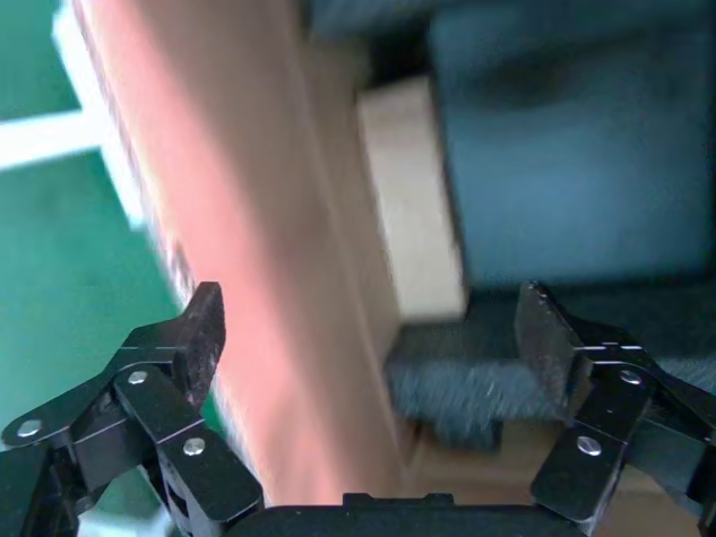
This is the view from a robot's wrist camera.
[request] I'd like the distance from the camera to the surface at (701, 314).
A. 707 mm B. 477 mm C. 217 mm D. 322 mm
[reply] D
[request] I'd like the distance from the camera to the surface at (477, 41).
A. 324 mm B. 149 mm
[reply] A
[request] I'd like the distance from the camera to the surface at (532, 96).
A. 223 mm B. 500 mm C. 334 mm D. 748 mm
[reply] C
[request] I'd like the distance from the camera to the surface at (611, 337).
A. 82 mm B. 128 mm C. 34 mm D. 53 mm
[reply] B
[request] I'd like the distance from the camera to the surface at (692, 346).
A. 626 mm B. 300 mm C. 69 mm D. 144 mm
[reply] B
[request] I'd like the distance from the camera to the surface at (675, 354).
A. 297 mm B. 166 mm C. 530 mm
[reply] A
